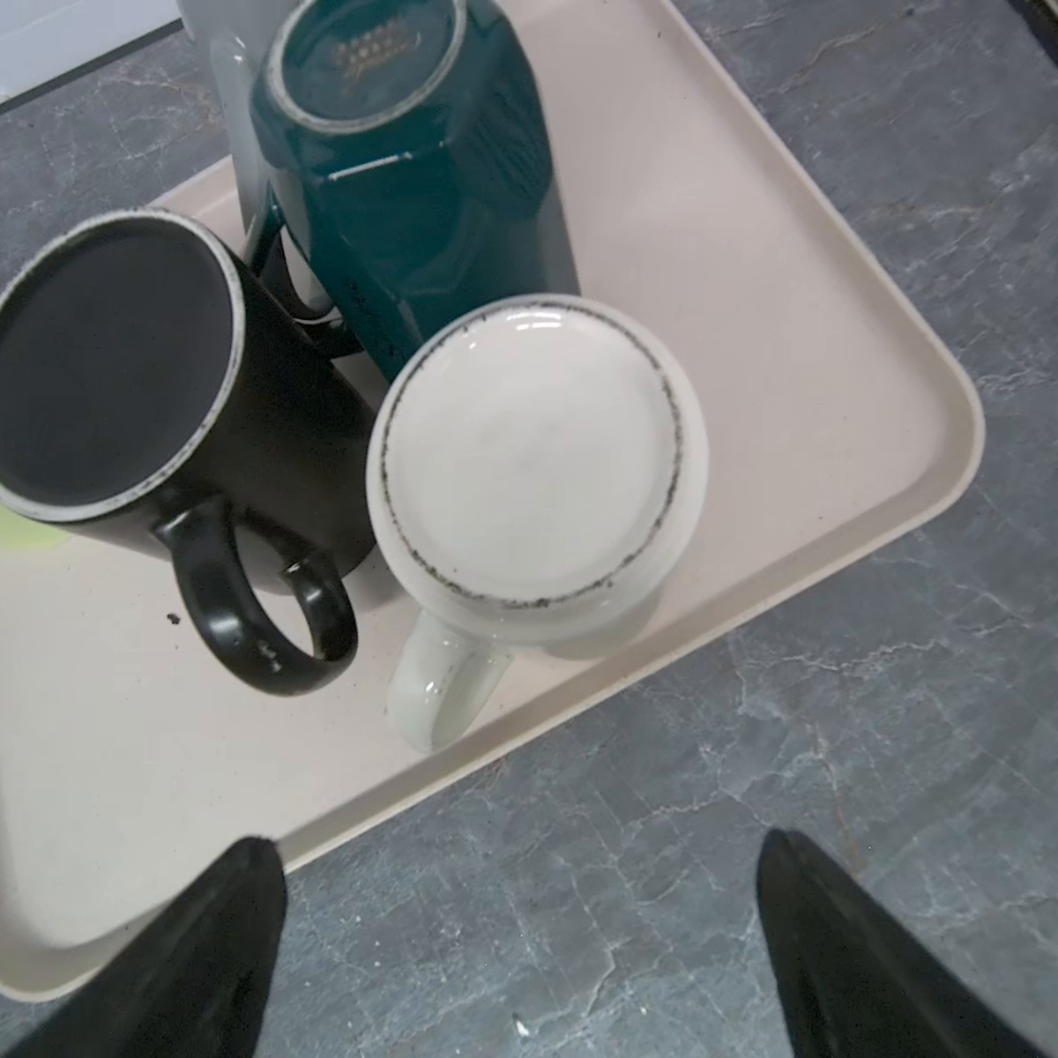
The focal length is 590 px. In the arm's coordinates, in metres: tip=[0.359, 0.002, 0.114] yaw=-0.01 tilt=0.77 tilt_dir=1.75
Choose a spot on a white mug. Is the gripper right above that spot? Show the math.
White mug: at (540, 438)
Going straight down, the gripper lands at: (581, 787)
Gap right in the image ≈ 0.000 m
Gap up in the image ≈ 0.078 m
Image right, in the arm's axes = (cos(yaw), sin(yaw)) = (cos(-0.01), sin(-0.01)) = (1.000, -0.010)
Image up, in the arm's axes = (-sin(yaw), cos(yaw)) = (0.010, 1.000)
Move = gap right × image right + gap up × image up = 0.000 × (1.000, -0.010) + 0.078 × (0.010, 1.000) = (0.001, 0.078) m
Target = tip + move = (0.359, 0.002) + (0.001, 0.078) = (0.360, 0.080) m
Distance to move = √(0.001² + 0.078²) = 0.078 m
Lined up (within 0.02 m)? 0.078 ≥ 0.02, so no
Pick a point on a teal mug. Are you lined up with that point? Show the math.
Teal mug: at (392, 104)
Going straight down, the gripper lands at: (581, 787)
Gap right in the image ≈ -0.026 m
Gap up in the image ≈ 0.137 m
Image right, in the arm's axes = (cos(yaw), sin(yaw)) = (cos(-0.01), sin(-0.01)) = (1.000, -0.010)
Image up, in the arm's axes = (-sin(yaw), cos(yaw)) = (0.010, 1.000)
Move = gap right × image right + gap up × image up = -0.026 × (1.000, -0.010) + 0.137 × (0.010, 1.000) = (-0.025, 0.137) m
Target = tip + move = (0.359, 0.002) + (-0.025, 0.137) = (0.334, 0.139) m
Distance to move = √((-0.025)² + 0.137²) = 0.139 m
Lined up (within 0.02 m)? 0.139 ≥ 0.02, so no
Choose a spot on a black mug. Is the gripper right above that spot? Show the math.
Black mug: at (163, 420)
Going straight down, the gripper lands at: (581, 787)
Gap right in the image ≈ -0.087 m
Gap up in the image ≈ 0.082 m
Image right, in the arm's axes = (cos(yaw), sin(yaw)) = (cos(-0.01), sin(-0.01)) = (1.000, -0.010)
Image up, in the arm's axes = (-sin(yaw), cos(yaw)) = (0.010, 1.000)
Move = gap right × image right + gap up × image up = -0.087 × (1.000, -0.010) + 0.082 × (0.010, 1.000) = (-0.086, 0.083) m
Target = tip + move = (0.359, 0.002) + (-0.086, 0.083) = (0.273, 0.085) m
Distance to move = √((-0.086)² + 0.083²) = 0.120 m
Lined up (within 0.02 m)? 0.120 ≥ 0.02, so no
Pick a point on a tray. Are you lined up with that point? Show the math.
Tray: at (116, 758)
Going straight down, the gripper lands at: (581, 787)
Gap right in the image ≈ -0.174 m
Gap up in the image ≈ 0.005 m
Image right, in the arm's axes = (cos(yaw), sin(yaw)) = (cos(-0.01), sin(-0.01)) = (1.000, -0.010)
Image up, in the arm's axes = (-sin(yaw), cos(yaw)) = (0.010, 1.000)
Move = gap right × image right + gap up × image up = -0.174 × (1.000, -0.010) + 0.005 × (0.010, 1.000) = (-0.174, 0.007) m
Target = tip + move = (0.359, 0.002) + (-0.174, 0.007) = (0.185, 0.009) m
Distance to move = √((-0.174)² + 0.007²) = 0.174 m
Lined up (within 0.02 m)? 0.174 ≥ 0.02, so no
